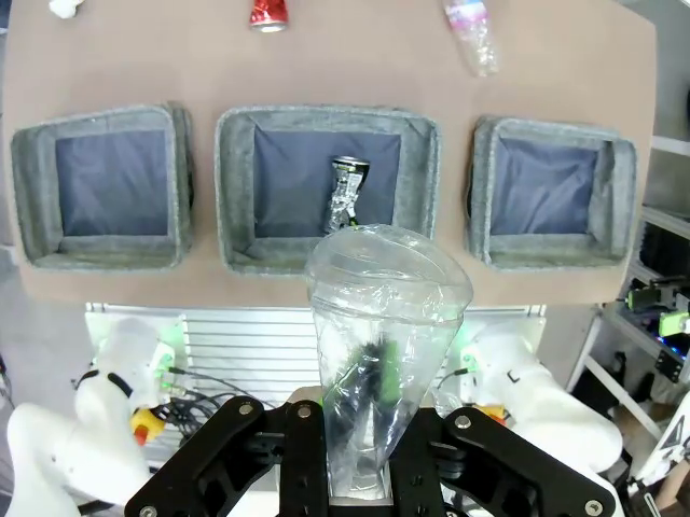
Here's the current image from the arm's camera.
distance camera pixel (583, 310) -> About 185.4 cm.
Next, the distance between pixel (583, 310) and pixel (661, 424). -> Approximately 78.2 cm.
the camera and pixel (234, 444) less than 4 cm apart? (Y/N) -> N
